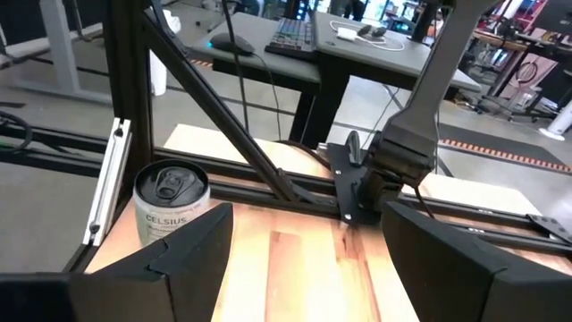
Q1. How much reach is still needed along the approach axis to get level with the can? Say it as you would aloud.
A1. ten centimetres

Q2. If I wanted my jaws lined up with the can, how far would I slide sideways? Say it as you would aloud.
A2. ten centimetres left

